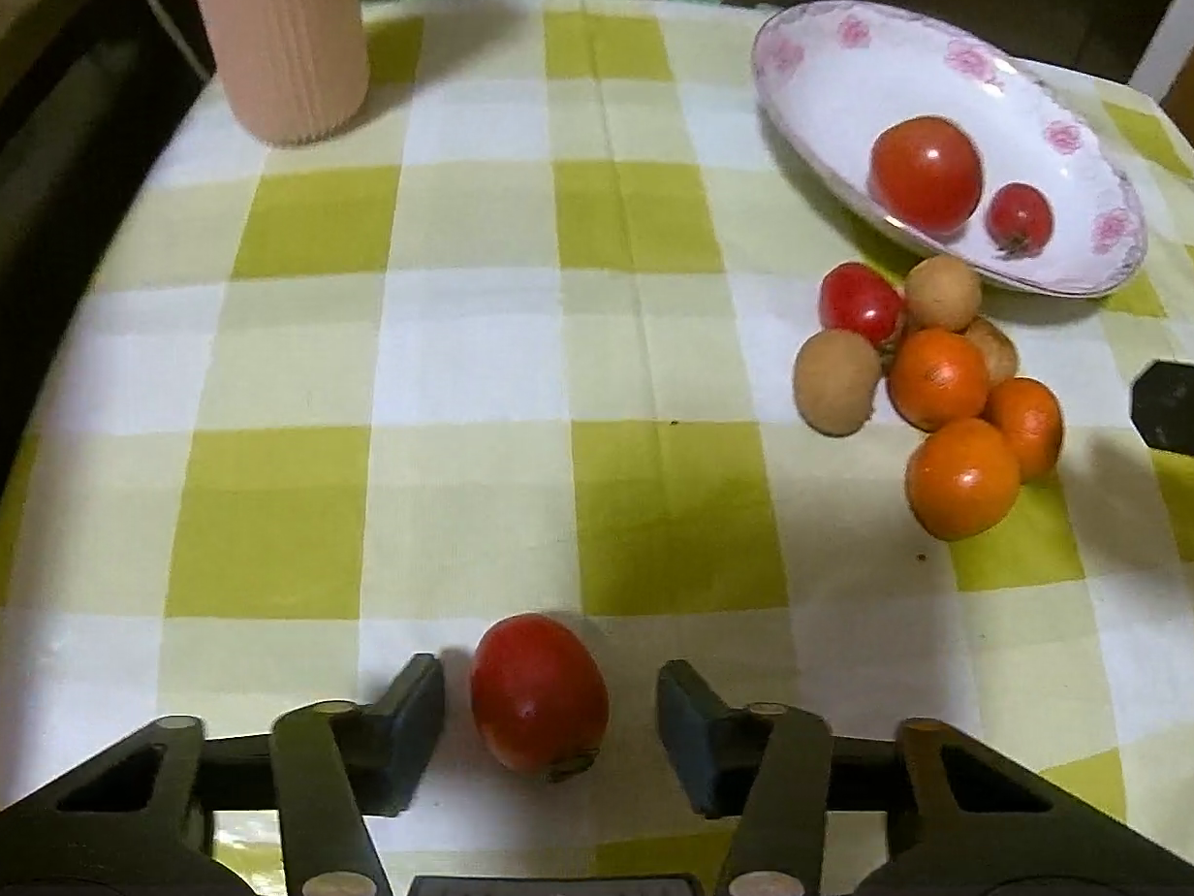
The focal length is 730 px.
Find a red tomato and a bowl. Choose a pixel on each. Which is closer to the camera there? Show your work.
Red tomato: pixel (538, 689), depth ≈ 14.0 cm
Bowl: pixel (839, 48), depth ≈ 26.9 cm
Compare the depths: 14.0 < 26.9
Answer: red tomato
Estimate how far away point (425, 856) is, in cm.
15.6
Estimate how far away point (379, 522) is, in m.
0.190
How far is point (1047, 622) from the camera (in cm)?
18.8
